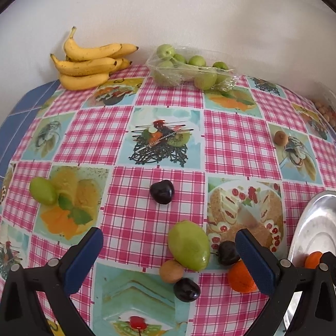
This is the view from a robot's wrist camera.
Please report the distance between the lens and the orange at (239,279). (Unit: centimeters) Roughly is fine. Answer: approx. 11 cm
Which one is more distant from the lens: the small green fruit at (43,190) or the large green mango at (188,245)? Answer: the small green fruit
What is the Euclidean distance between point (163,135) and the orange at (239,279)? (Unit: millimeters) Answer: approx. 213 mm
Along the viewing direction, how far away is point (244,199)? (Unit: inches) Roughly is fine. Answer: approx. 7 in
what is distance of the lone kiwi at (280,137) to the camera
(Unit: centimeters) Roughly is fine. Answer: approx. 21 cm
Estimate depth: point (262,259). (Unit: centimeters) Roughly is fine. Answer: approx. 6 cm
